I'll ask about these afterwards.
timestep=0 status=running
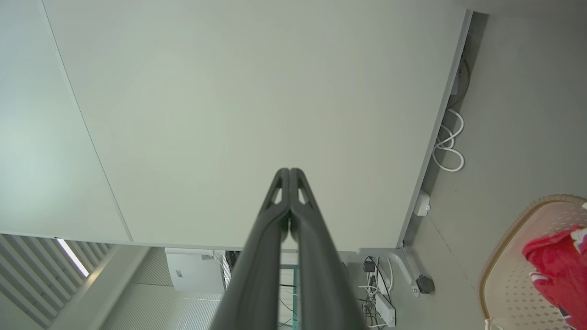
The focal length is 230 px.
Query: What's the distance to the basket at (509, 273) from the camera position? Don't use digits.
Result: Thirty-nine centimetres
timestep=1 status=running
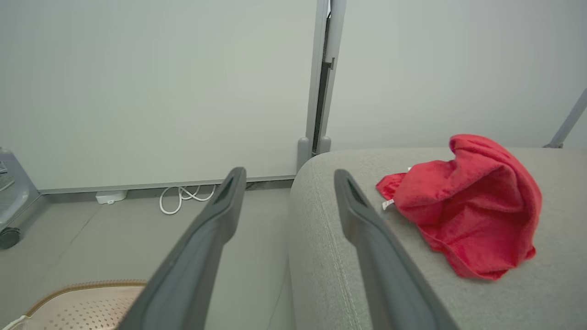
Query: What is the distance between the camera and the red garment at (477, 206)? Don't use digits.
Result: Twenty-four centimetres
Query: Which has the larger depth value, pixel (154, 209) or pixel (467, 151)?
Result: Pixel (154, 209)
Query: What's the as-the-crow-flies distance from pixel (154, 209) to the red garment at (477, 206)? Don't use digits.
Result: Ninety-one centimetres
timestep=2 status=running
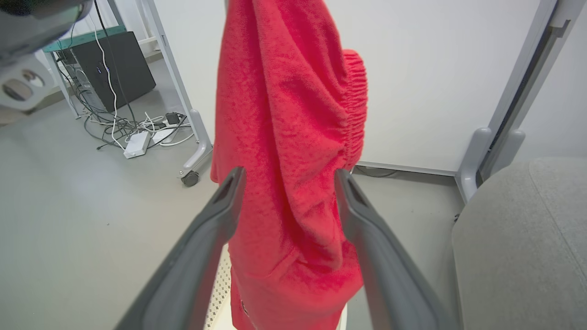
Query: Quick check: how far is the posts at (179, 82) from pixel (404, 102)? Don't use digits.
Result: Seventy-seven centimetres
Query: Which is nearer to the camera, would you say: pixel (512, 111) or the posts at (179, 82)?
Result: Pixel (512, 111)
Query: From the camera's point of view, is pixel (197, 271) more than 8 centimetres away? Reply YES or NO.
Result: NO
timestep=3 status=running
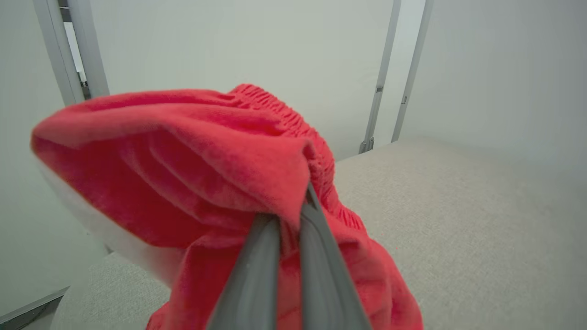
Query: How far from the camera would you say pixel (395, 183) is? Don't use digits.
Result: Fifty centimetres
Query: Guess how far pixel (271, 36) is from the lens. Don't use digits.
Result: Sixty-three centimetres
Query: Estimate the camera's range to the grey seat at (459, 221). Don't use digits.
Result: Thirty-eight centimetres
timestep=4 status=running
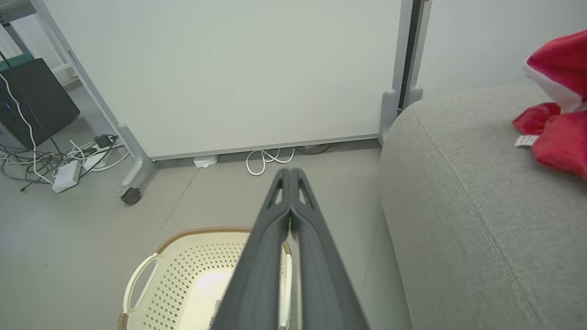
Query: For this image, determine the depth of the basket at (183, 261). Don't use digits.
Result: Fifty-two centimetres
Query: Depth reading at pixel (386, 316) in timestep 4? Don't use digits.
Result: Forty-five centimetres
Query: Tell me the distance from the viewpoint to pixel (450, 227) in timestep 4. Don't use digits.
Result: Twenty-five centimetres
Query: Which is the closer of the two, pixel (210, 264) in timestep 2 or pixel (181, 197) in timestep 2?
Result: Pixel (210, 264) in timestep 2
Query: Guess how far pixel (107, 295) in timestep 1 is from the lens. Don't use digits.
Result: Forty-three centimetres
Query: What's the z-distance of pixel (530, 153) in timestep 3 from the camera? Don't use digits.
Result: Seventy-three centimetres
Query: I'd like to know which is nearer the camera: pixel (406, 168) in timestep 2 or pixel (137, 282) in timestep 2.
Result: Pixel (137, 282) in timestep 2
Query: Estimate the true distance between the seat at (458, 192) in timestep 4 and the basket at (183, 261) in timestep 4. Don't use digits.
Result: Fifty-five centimetres
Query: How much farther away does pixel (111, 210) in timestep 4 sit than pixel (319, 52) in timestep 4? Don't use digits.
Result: Nineteen centimetres
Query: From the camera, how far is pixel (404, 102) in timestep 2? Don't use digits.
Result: Sixty-two centimetres
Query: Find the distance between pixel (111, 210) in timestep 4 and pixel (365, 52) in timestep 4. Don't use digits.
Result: One hundred four centimetres
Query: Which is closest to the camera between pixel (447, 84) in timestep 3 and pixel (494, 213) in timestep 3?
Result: Pixel (494, 213) in timestep 3
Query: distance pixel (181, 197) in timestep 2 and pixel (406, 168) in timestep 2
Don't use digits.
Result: Eighty-two centimetres
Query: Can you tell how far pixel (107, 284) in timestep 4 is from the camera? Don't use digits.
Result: Sixty centimetres
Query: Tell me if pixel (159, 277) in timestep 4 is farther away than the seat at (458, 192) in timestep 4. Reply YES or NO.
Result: YES
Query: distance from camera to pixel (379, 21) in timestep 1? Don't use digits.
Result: Sixty-two centimetres
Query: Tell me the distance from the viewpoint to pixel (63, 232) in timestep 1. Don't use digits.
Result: Sixty-nine centimetres
